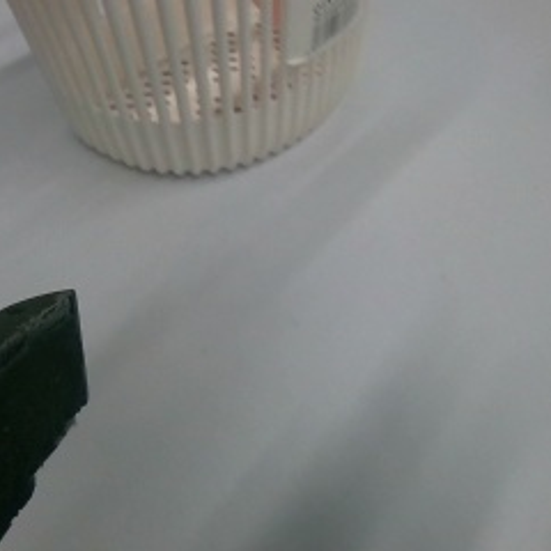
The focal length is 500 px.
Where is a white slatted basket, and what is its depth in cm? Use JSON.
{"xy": [187, 95], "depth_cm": 17.5}
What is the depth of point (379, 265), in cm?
19.1
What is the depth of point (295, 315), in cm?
17.8
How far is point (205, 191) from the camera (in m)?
0.211
